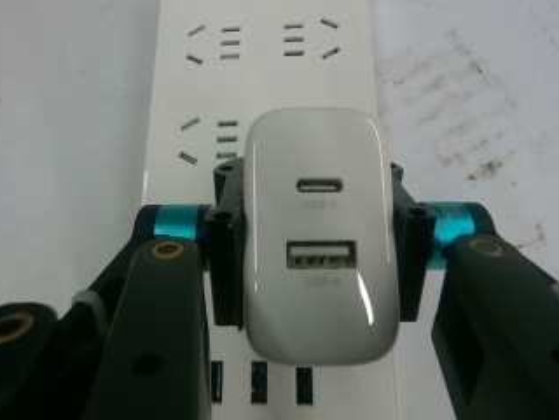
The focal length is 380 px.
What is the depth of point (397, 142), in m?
0.167
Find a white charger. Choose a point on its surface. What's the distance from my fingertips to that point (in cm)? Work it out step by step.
Where the fingertips would meet: at (303, 231), depth ≈ 11.2 cm
White charger: at (317, 231), depth ≈ 8.8 cm
Ahead = object depth - fingertip depth = 8.8 - 11.2 = -2.4 cm
Right of the fingertips ≈ 0.1 cm
Down from the fingertips ≈ -0.1 cm
Straight-line distance = √(ahead² + right² + down²) = √((-2.4)² + 0.1² + (-0.1)²) = 2.4 cm
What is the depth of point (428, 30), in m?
0.181
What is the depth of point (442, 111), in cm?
17.0
